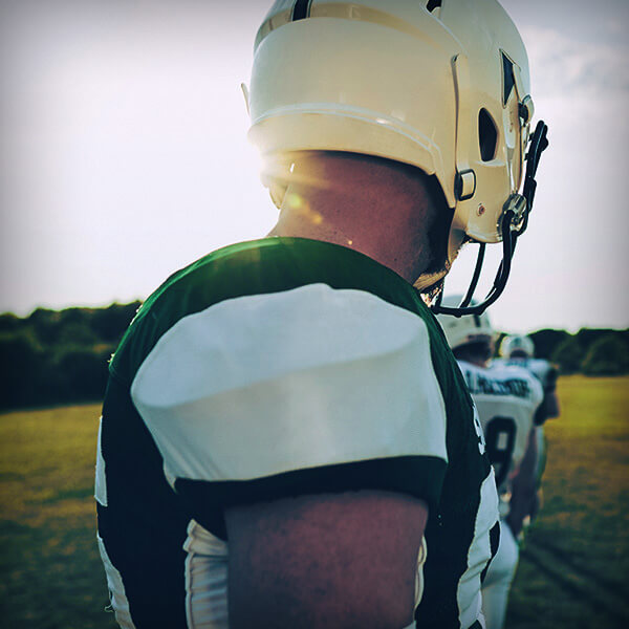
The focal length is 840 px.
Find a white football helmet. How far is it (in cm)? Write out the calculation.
Position in the image: (464, 325)
Opposite edges: (437, 313), (492, 340)
Apparent span = √((492 − 437)² + (340 − 313)²) = 61 px
Real span ≈ 20.0 cm
Depth = focal length × real span / apparent span = 840 × 20.0 / 61 = 275.4 cm
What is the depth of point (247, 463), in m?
1.055
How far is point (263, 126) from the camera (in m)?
1.334
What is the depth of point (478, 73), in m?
1.385
